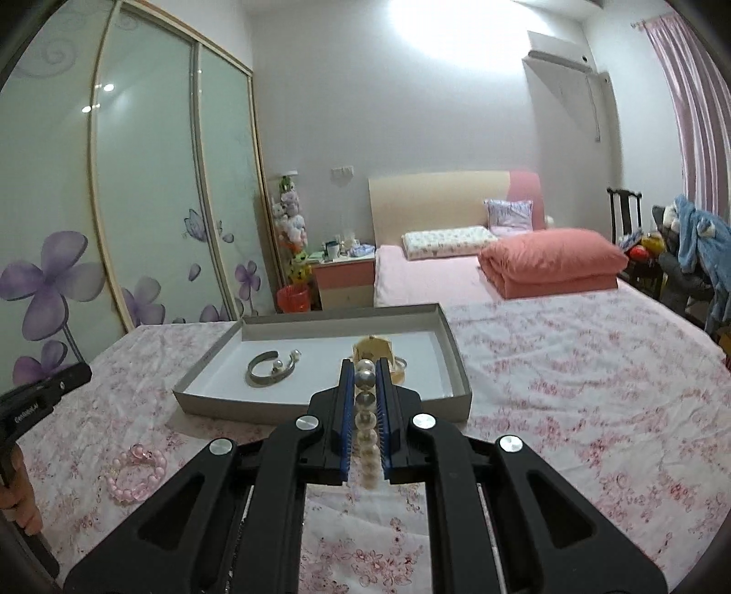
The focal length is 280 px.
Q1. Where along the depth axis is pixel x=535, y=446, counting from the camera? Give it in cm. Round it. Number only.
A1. 19

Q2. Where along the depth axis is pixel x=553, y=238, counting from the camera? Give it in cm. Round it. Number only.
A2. 111

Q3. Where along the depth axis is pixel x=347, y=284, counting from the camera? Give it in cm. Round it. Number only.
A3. 209

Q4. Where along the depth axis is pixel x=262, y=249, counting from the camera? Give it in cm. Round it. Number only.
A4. 215

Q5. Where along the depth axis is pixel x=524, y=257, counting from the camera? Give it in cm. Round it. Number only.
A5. 107

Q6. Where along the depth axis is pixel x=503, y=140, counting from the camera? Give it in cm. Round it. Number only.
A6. 193

